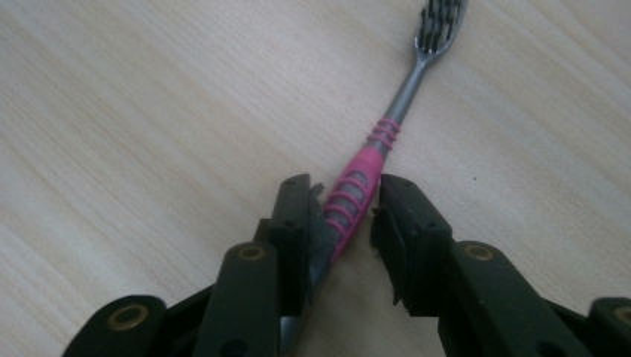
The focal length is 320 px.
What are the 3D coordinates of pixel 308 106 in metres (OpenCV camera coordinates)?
(-0.002, -0.027, 0.122)

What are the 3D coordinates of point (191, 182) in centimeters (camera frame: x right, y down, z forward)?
(-4.7, 0.2, 12.2)

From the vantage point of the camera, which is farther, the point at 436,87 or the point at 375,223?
the point at 436,87

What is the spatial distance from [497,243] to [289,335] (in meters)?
0.08

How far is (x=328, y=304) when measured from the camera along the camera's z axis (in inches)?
4.58

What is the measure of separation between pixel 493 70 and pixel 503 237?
0.201 ft

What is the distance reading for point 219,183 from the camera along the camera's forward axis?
122 millimetres

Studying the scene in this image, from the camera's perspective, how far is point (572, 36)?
119 mm

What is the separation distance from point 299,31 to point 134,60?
0.07 metres

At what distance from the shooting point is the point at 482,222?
0.12m

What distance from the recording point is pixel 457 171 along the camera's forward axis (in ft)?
0.39

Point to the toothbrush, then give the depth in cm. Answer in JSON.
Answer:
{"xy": [377, 139], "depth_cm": 11.6}

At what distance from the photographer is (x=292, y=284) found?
0.234ft

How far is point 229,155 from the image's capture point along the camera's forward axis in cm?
12.2

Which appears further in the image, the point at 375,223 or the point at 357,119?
the point at 357,119

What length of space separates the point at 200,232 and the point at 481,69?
12.1cm

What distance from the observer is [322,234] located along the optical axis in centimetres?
8.3

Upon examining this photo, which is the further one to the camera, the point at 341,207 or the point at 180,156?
the point at 180,156
